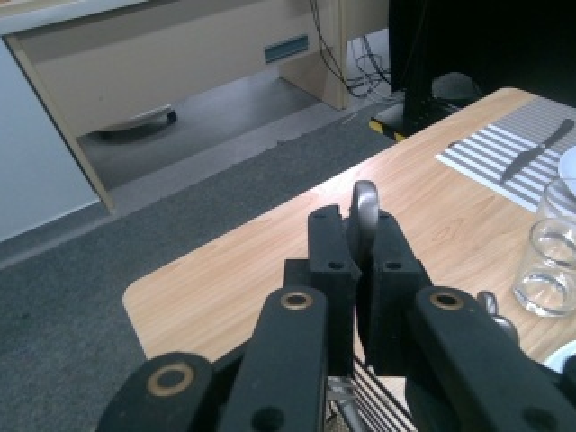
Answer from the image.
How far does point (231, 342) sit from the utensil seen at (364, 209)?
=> 0.38 metres.
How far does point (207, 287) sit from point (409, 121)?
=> 1.52 metres.
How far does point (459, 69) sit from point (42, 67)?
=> 1.62 metres.
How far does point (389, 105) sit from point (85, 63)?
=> 1.33 metres.
